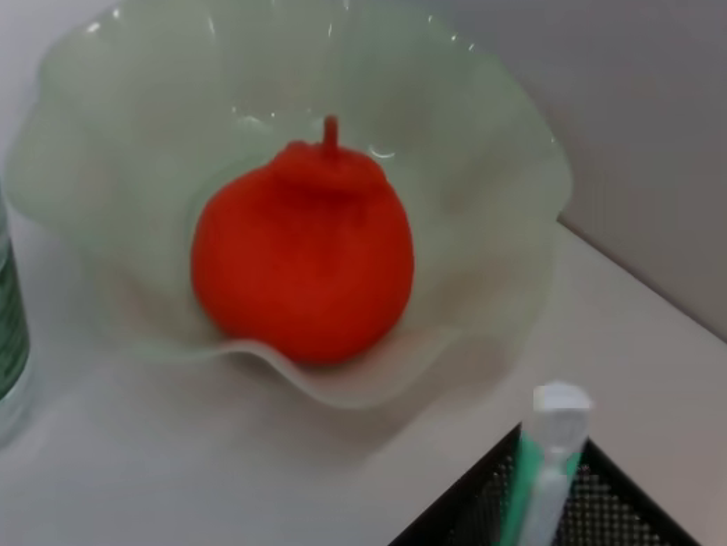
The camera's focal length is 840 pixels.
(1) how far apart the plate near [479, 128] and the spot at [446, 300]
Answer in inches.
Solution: 3.1
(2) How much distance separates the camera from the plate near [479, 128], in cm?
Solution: 37.0
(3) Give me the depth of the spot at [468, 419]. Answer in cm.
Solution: 33.2
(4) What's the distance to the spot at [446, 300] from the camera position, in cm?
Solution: 34.9
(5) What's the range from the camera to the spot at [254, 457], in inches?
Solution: 12.1
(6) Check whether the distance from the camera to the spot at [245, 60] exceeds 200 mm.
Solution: yep
